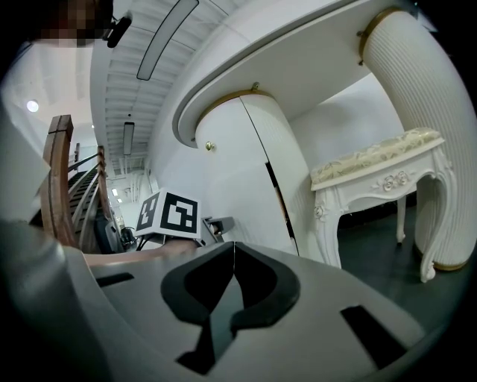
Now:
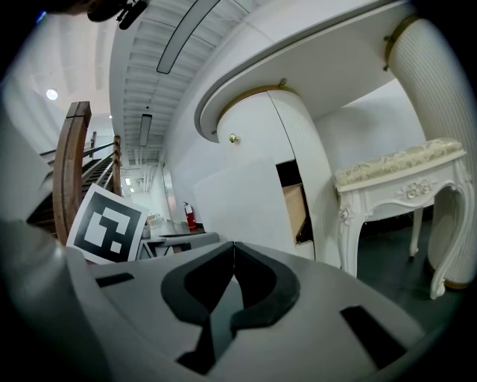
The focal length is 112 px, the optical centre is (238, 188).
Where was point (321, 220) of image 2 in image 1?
[300, 217]
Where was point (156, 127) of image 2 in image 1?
[140, 134]
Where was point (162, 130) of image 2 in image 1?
[146, 137]
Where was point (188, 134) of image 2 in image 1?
[171, 140]
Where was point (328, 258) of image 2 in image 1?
[312, 254]
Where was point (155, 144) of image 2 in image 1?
[139, 151]
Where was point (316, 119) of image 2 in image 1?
[292, 119]
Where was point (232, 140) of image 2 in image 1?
[208, 148]
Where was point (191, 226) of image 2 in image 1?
hidden
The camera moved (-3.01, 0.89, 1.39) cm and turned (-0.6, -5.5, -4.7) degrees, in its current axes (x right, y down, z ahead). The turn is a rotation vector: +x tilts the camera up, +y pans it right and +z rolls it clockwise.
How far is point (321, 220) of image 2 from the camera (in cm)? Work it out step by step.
In image 1: (300, 217)
Lens distortion: too large to triangulate
Depth ≈ 26.1 cm
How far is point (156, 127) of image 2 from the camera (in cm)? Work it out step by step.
In image 1: (140, 134)
Lens distortion: too large to triangulate
Depth ≈ 243.0 cm
